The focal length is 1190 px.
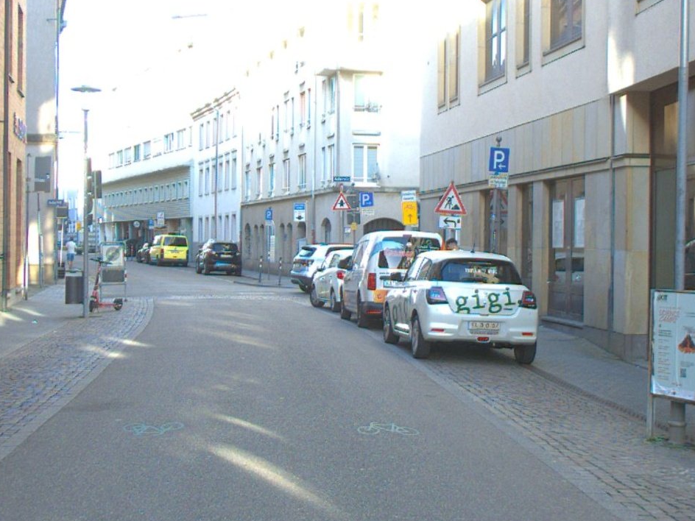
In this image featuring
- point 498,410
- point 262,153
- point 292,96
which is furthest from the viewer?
point 262,153

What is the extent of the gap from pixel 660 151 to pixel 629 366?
3621 mm

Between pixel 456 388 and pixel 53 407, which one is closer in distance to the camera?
pixel 53 407

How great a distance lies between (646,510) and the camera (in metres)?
7.13

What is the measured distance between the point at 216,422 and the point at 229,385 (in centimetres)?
270

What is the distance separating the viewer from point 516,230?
83.5 feet

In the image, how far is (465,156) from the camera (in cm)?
2968

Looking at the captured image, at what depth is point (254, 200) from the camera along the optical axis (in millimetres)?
63271

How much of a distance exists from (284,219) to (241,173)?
476 inches

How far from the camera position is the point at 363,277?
76.0 feet

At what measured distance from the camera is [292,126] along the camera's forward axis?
5451 centimetres

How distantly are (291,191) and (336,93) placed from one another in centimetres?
886

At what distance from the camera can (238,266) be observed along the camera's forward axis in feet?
191

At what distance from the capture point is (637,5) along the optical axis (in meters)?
18.3

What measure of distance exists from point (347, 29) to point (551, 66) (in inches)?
1103

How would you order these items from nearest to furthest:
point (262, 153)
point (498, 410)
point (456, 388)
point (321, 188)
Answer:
point (498, 410), point (456, 388), point (321, 188), point (262, 153)

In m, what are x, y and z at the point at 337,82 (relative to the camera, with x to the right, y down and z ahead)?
(-0.39, -6.62, 46.23)

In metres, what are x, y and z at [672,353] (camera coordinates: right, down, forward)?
(2.77, 0.75, 10.25)

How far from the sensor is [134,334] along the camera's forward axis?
800 inches

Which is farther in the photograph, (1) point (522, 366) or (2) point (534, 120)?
(2) point (534, 120)

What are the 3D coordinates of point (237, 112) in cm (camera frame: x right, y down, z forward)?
(-648, -826, 6963)

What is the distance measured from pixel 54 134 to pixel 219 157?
101 feet

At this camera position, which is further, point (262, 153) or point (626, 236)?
point (262, 153)
